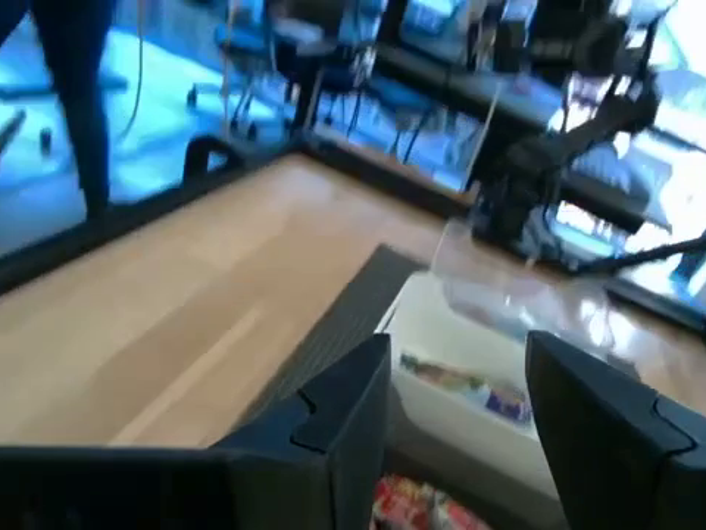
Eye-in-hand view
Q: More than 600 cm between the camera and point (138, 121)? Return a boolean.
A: false
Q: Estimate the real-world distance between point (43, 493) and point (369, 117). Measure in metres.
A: 2.839
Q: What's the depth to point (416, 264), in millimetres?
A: 615
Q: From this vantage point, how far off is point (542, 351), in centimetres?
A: 8.9
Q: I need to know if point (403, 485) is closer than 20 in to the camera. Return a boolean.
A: true
